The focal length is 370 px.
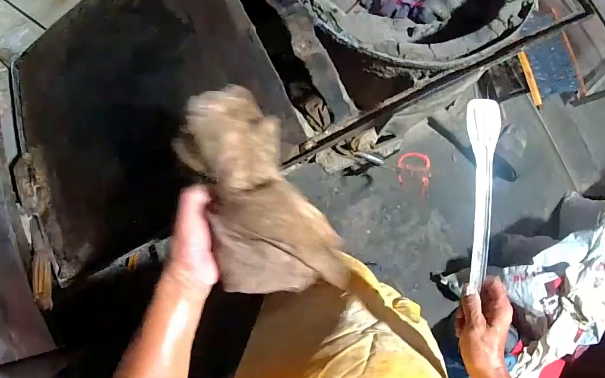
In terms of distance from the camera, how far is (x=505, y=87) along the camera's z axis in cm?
121.2

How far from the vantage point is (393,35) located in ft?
2.163

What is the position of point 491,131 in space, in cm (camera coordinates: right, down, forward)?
(24.3, -7.2, 42.1)

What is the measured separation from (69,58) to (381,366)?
0.864 metres

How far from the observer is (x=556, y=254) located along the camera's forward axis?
0.887m

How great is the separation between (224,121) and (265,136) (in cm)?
5.6

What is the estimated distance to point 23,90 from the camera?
702 millimetres

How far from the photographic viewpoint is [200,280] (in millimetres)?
397

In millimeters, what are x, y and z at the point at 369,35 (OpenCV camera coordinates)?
(126, -285, 628)

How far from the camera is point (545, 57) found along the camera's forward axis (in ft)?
3.086

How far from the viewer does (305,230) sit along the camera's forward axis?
38.0cm

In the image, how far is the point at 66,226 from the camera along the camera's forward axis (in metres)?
0.660

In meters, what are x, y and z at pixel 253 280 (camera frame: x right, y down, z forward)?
(-0.055, 0.104, 0.403)

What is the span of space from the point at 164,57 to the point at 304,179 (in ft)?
2.497

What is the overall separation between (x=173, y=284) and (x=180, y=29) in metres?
0.501

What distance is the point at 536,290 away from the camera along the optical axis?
2.819ft
